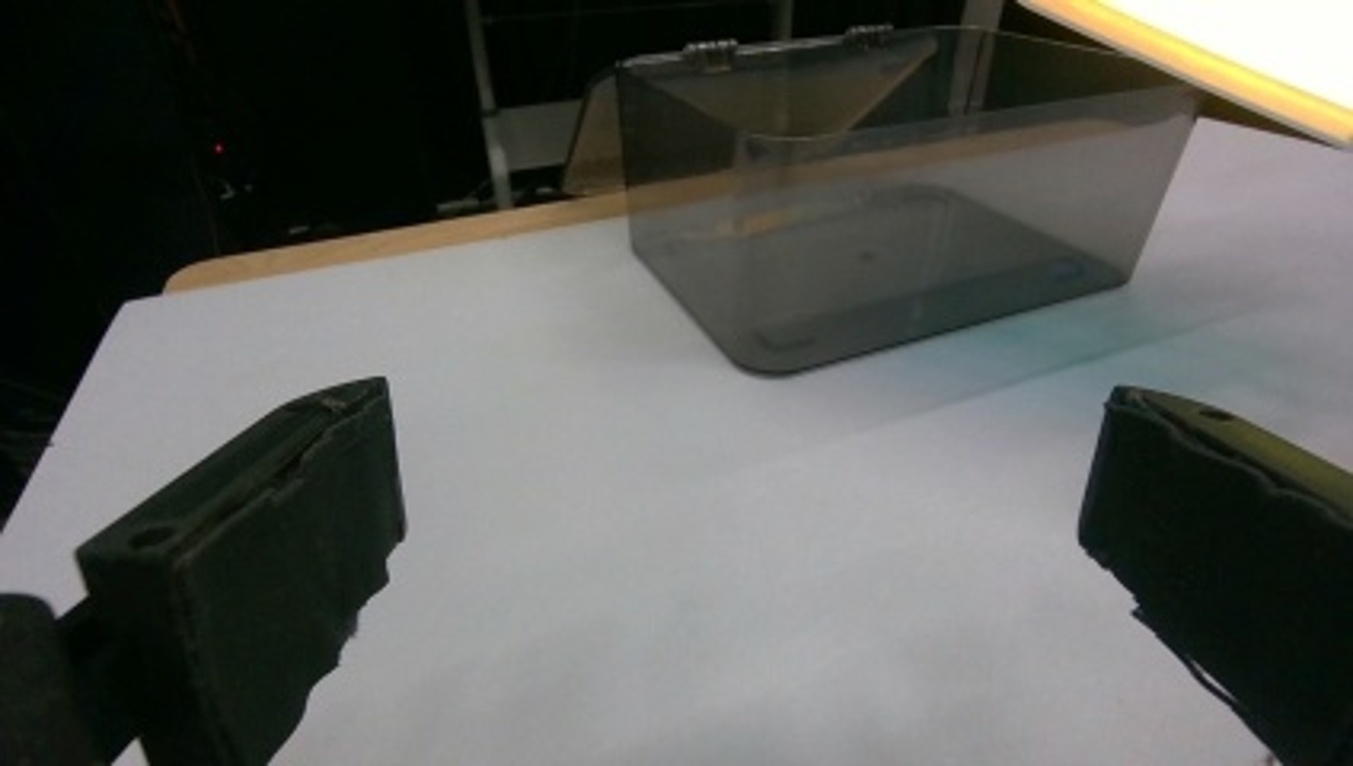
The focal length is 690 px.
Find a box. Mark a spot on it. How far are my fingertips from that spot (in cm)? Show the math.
Where the fingertips would meet: at (739, 423), depth ≈ 11.2 cm
Box: at (895, 183), depth ≈ 25.3 cm
Ahead = object depth - fingertip depth = 25.3 - 11.2 = 14.1 cm
Right of the fingertips ≈ 7.1 cm
Down from the fingertips ≈ -8.0 cm
Total distance = √(ahead² + right² + down²) = √(14.1² + 7.1² + (-8.0)²) = 17.7 cm
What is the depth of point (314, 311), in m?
0.343
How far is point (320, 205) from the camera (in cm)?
169.7
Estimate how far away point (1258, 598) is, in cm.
5.9
